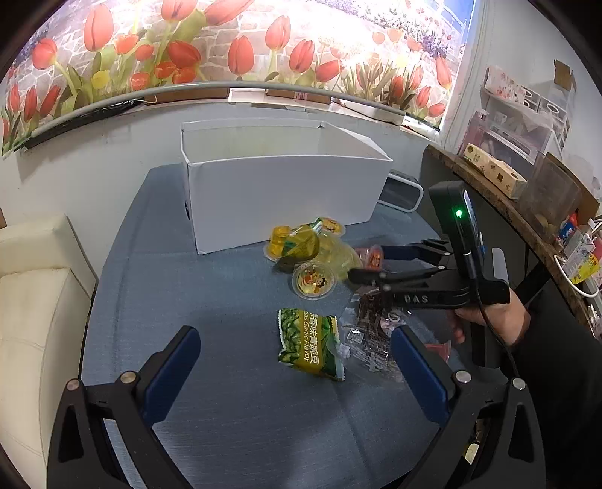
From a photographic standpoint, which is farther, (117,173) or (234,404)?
(117,173)

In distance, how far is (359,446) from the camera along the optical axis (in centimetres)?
14.9

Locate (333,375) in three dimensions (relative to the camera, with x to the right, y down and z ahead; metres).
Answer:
(0.033, 0.105, 0.192)

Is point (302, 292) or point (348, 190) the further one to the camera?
point (348, 190)

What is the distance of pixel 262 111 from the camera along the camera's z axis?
48.5 cm

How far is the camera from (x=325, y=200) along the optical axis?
0.305m

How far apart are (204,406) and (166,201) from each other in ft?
1.048

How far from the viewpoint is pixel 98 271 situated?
64.8 cm

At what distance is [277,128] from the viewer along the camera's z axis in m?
0.391

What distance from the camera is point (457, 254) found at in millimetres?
164

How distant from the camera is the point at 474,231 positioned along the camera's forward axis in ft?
0.488

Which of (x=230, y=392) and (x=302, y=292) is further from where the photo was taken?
(x=302, y=292)

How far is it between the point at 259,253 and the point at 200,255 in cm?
7.5

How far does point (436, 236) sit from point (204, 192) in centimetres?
43.1

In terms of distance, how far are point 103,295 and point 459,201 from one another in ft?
1.215

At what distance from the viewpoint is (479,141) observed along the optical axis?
616 millimetres

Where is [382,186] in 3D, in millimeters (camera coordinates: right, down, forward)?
(135, -118, 338)
